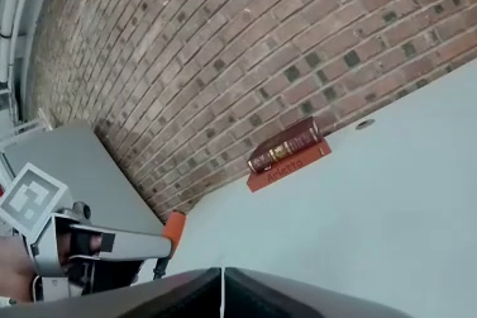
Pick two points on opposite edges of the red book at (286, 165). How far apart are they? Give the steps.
True size ≈ 24.6 cm
Endpoints: (248, 184), (328, 145)
Size in pixels = sqrt((328 - 248)^2 + (184 - 145)^2) = 89 px
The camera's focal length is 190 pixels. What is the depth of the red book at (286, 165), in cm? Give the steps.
Distance = focal length * true size / size in pixels = 190 * 24.6 / 89 = 52.5 cm
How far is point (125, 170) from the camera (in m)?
1.129
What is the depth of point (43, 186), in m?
0.152
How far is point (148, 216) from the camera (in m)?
1.066
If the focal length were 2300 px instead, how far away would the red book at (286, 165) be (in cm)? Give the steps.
Distance = focal length * true size / size in pixels = 2300 * 24.6 / 89 = 635.7 cm
